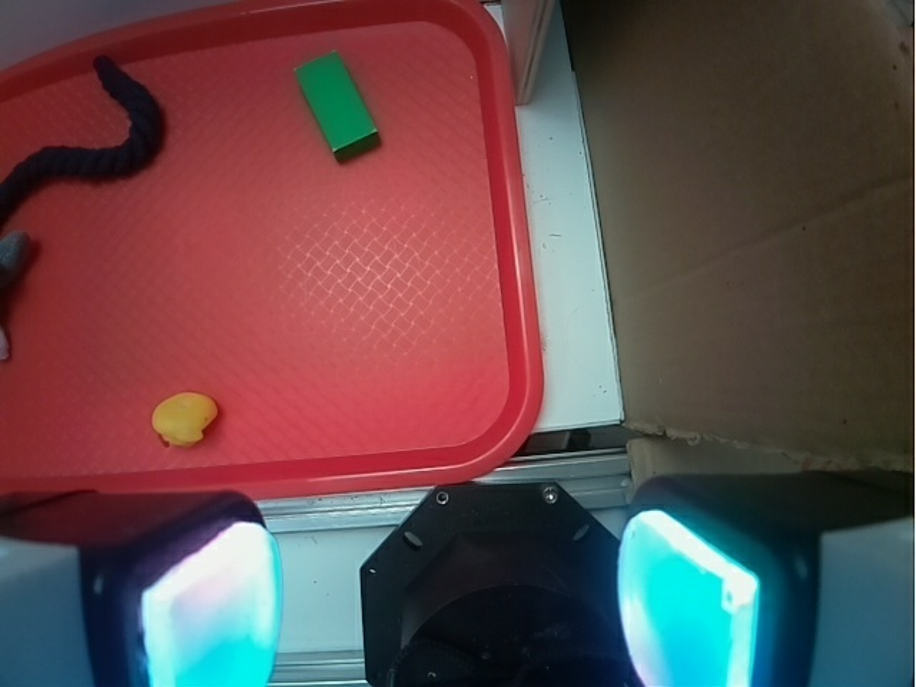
* **the green block width, estimated:** 1.3 inches
* **the green block distance to camera:** 11.2 inches
* **depth reading for the red tray:** 10.6 inches
